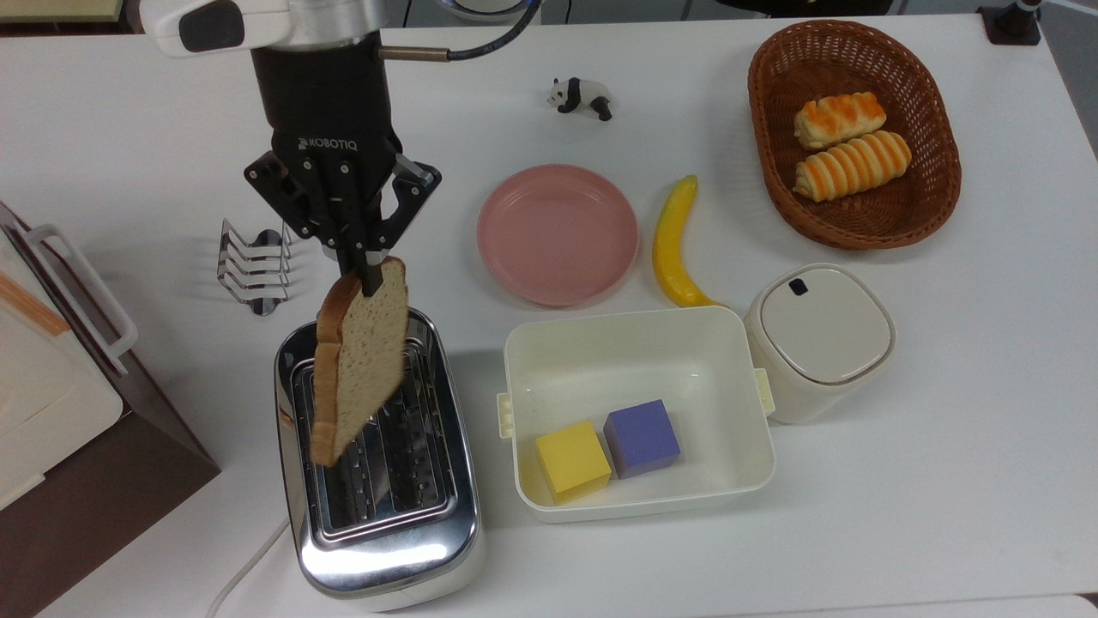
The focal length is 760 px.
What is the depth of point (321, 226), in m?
0.51
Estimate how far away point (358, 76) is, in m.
0.43
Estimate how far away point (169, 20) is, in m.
0.38
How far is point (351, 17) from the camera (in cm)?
40.9
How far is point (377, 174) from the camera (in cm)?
47.6
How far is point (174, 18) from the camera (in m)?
0.38
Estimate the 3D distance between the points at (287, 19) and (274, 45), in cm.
3.2
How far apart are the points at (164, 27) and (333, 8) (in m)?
0.08
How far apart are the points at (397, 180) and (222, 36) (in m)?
0.13
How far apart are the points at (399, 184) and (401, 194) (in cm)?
0.9
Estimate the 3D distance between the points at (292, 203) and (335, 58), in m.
0.12
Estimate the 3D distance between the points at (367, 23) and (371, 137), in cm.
7.0
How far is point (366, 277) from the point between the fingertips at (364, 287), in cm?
2.1
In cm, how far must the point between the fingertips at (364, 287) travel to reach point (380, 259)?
3.0
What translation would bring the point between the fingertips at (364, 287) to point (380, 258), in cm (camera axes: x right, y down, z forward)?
1.5, -2.0, -1.7
